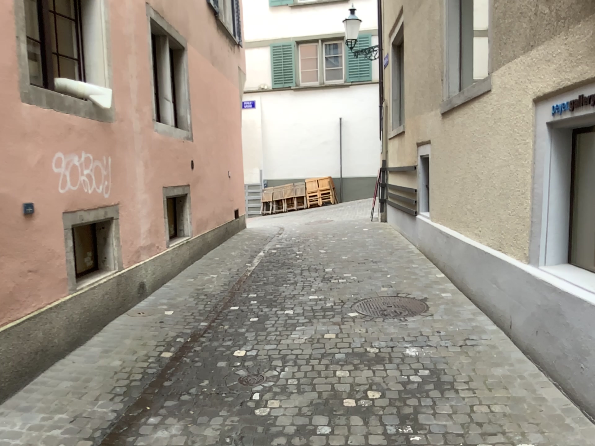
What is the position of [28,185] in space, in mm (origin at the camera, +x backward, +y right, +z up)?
(-3469, -1864, 263)

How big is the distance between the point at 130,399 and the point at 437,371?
205 centimetres

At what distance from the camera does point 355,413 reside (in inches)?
113

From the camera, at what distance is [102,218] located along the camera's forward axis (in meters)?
4.41

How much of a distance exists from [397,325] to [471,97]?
2.32 meters

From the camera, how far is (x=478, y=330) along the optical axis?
13.2 ft

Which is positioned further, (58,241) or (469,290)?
(469,290)

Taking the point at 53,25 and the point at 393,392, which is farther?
the point at 53,25

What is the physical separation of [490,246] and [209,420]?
2.84m

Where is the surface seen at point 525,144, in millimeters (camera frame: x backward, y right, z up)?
(-3566, 1685, 574)

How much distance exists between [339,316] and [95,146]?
8.86ft

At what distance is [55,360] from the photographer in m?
3.67

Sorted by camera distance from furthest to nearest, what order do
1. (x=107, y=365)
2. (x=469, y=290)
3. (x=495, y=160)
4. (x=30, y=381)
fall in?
1. (x=469, y=290)
2. (x=495, y=160)
3. (x=107, y=365)
4. (x=30, y=381)

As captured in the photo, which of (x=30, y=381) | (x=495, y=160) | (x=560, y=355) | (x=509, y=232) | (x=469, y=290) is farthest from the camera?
(x=469, y=290)

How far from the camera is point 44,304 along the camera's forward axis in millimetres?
3592

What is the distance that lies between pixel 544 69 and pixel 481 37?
1.40 meters

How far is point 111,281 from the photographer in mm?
4547

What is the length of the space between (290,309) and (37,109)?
9.35 ft

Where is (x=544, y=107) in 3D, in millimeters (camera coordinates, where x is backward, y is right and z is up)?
(-3250, 1658, 768)

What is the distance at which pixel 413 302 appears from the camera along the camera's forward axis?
487 cm

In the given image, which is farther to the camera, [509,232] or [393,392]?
[509,232]

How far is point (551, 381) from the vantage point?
10.1 feet

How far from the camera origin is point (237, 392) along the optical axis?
10.6ft
